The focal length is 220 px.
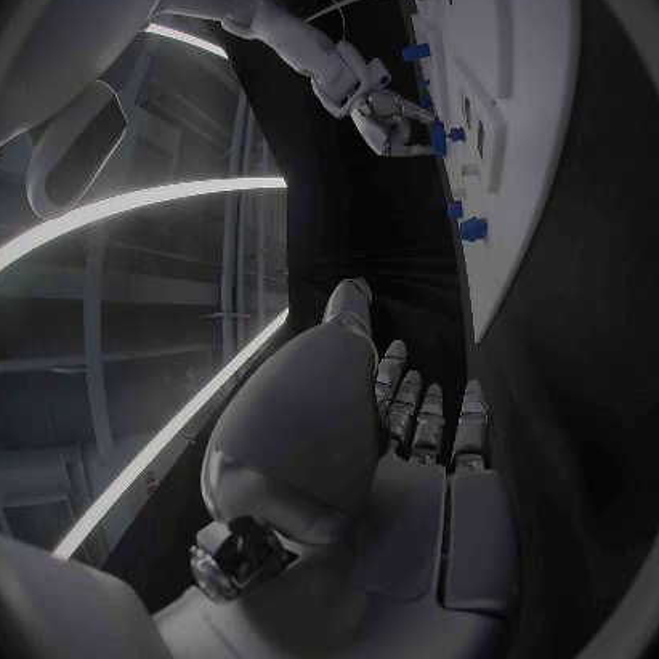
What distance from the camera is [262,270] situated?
2.521 metres

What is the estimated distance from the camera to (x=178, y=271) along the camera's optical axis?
6.238 ft

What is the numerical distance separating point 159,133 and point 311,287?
7.778 ft

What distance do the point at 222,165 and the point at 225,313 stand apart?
175.6cm

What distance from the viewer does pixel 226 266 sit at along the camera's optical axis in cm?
211.5

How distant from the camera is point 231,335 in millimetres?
2123

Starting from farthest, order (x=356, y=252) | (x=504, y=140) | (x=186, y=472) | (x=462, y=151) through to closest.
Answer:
(x=356, y=252) > (x=186, y=472) > (x=462, y=151) > (x=504, y=140)

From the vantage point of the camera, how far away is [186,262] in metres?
1.972

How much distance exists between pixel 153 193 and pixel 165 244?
2.501ft

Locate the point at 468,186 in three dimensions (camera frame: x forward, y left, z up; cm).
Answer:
(16.5, -13.2, 10.6)

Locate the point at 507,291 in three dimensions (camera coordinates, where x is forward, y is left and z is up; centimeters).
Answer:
(11.7, -11.8, 1.9)

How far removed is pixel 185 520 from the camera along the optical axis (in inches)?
22.40

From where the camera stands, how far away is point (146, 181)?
1607 millimetres

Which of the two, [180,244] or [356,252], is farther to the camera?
[180,244]

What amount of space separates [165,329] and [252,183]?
1408 mm

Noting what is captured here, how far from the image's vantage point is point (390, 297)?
108.8 centimetres

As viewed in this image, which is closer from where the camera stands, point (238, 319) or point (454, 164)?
point (454, 164)

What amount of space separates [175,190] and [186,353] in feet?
4.286

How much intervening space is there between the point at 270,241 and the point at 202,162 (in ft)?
4.109

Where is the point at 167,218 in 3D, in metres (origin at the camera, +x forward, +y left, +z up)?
(1.740, 1.632, 0.865)

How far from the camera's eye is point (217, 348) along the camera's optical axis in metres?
2.309

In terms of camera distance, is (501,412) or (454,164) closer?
(501,412)

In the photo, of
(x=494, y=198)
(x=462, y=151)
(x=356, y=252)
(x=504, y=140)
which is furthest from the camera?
(x=356, y=252)
